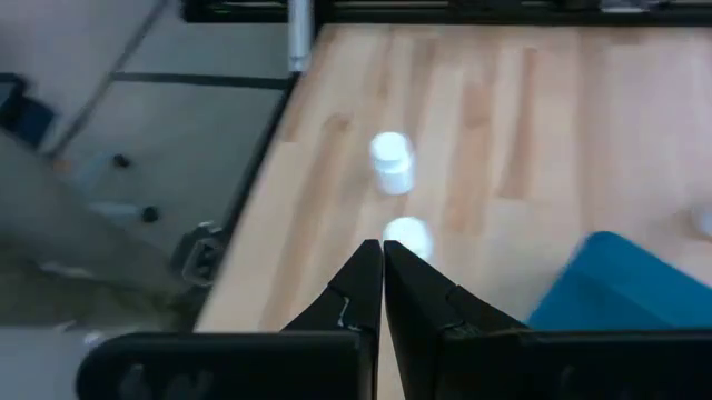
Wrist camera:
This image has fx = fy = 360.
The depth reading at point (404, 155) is 0.36 m.
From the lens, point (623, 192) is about 0.37 m away.
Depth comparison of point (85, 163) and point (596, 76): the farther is point (85, 163).
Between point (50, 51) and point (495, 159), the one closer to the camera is point (495, 159).
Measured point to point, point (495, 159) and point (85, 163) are 2.02 m apart.
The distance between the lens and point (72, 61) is 2.21 m.
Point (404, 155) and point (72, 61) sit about 2.69 m from each other.
